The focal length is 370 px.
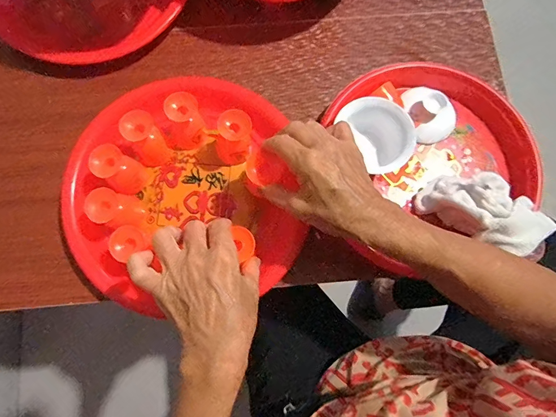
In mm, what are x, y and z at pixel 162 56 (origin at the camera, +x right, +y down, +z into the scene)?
(-142, -186, 448)

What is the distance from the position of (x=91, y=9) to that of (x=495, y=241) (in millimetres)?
516

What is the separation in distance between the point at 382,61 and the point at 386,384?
0.37m

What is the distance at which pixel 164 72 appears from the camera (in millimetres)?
448

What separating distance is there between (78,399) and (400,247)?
0.89m

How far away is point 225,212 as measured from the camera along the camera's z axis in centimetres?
40.7

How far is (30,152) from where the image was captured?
1.338 ft

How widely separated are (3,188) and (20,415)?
69.7 centimetres

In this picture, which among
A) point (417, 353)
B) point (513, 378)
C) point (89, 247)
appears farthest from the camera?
point (417, 353)

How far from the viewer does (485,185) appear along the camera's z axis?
38.7 centimetres

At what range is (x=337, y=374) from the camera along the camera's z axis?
18.13 inches

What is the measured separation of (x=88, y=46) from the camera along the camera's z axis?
1.445 feet

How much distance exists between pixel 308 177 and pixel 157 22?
30.4 centimetres

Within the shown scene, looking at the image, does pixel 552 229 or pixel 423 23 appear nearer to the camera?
pixel 552 229

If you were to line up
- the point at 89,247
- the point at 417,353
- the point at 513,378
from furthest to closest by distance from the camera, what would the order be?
the point at 417,353, the point at 89,247, the point at 513,378

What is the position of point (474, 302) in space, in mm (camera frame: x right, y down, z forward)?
(171, 82, 337)

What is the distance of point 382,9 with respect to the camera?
486mm

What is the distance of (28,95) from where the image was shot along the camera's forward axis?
0.42 meters

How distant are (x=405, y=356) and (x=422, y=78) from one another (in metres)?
0.33

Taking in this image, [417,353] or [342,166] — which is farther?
[417,353]

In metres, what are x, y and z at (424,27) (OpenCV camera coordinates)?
(0.184, -0.229, 0.484)

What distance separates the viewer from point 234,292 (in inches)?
11.27
